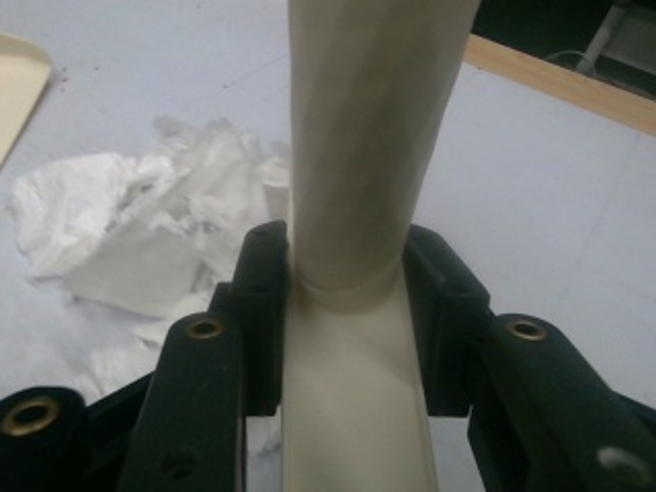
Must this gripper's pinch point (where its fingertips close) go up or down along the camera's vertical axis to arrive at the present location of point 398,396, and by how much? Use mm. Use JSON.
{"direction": "down", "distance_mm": 19}

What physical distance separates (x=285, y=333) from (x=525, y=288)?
6.60 inches

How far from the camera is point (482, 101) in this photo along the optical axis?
322mm

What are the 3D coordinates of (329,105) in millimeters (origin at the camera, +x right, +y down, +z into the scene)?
(0, -21, 65)

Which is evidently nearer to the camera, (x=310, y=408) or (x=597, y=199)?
(x=310, y=408)

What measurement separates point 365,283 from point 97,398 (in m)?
0.126

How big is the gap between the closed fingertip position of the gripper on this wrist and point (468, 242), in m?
0.138

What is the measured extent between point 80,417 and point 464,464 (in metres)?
0.143

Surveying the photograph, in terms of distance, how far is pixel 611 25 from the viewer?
1328mm

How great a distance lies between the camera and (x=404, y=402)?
0.243 feet

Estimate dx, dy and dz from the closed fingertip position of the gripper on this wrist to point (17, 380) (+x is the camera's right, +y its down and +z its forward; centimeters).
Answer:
(-12.0, 4.4, 4.8)

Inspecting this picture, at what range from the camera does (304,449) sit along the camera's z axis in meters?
0.068

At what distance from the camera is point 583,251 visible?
0.237 m

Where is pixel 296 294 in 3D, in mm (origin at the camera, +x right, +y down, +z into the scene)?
(-7, 10, 91)

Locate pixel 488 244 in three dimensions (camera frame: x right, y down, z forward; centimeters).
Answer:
(8.2, -0.1, 23.3)

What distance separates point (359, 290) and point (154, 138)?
21.5 centimetres

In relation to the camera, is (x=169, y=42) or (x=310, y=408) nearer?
(x=310, y=408)

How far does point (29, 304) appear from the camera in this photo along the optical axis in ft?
0.597

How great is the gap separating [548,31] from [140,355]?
1.706 m

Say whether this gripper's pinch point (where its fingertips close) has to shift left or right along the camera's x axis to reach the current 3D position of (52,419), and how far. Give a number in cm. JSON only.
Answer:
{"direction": "left", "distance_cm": 3.8}

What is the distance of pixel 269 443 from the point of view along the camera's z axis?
0.153 m

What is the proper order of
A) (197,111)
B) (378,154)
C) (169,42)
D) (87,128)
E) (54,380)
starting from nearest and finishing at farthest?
(378,154) < (54,380) < (87,128) < (197,111) < (169,42)

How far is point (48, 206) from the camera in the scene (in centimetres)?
21.7

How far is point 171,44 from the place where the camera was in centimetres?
33.2

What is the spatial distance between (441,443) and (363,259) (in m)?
0.110

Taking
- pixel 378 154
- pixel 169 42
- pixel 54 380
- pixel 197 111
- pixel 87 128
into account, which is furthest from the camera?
pixel 169 42

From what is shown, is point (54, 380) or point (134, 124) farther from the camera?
point (134, 124)
